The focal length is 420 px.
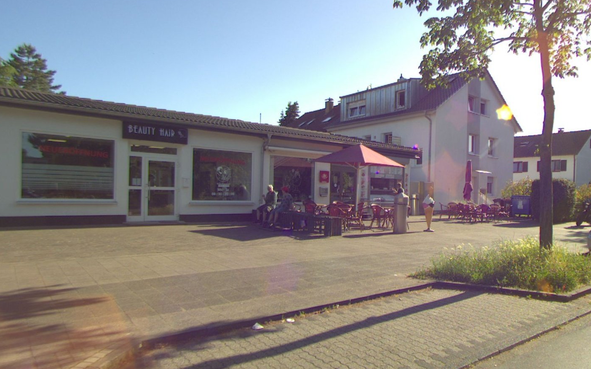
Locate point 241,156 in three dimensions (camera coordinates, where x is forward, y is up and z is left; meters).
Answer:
(17.07, 1.06, 2.12)

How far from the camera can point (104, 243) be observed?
31.9ft

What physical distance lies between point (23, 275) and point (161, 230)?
5.59 m

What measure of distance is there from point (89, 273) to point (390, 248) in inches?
250

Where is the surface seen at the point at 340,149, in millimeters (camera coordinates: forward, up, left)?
(15360, 1234, -1687)

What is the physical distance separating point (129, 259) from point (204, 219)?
275 inches

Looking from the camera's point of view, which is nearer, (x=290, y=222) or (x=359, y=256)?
(x=359, y=256)

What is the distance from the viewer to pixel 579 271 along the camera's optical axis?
22.9ft

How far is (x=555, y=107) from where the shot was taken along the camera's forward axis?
772cm

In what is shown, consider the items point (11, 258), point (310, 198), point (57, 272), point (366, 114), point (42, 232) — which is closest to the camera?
point (57, 272)

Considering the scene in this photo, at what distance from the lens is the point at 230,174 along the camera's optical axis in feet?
51.0

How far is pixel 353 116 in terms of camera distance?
3262 cm

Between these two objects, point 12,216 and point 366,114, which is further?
point 366,114

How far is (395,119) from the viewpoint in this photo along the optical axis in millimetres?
28506

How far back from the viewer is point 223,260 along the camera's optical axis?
8024 millimetres

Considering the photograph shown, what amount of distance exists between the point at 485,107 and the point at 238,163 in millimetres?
20632

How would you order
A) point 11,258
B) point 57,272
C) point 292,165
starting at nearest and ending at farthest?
point 57,272 < point 11,258 < point 292,165

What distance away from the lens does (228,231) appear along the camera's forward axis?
12467 mm

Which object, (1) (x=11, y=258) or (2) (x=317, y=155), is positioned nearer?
(1) (x=11, y=258)

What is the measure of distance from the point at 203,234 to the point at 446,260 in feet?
22.6

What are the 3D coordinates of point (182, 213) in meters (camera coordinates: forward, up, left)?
(14.55, -0.95, 3.79)

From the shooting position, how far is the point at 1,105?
1188 cm

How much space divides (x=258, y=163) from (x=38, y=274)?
996cm
